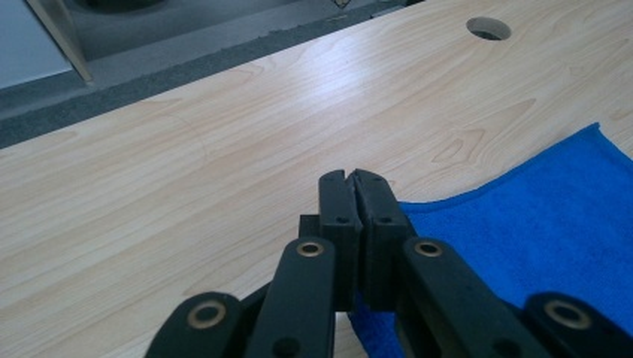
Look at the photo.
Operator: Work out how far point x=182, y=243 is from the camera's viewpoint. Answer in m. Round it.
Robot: About 0.21 metres.
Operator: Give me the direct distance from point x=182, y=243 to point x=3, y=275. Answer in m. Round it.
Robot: Approximately 0.10 metres.
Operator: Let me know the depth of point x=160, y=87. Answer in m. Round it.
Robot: The depth is 1.17 metres.
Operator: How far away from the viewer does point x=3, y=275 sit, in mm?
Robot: Looks like 192 millimetres.
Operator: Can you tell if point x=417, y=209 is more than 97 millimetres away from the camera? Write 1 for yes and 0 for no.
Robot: 1
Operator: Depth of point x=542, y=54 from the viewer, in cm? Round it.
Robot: I'd estimate 33 centimetres.
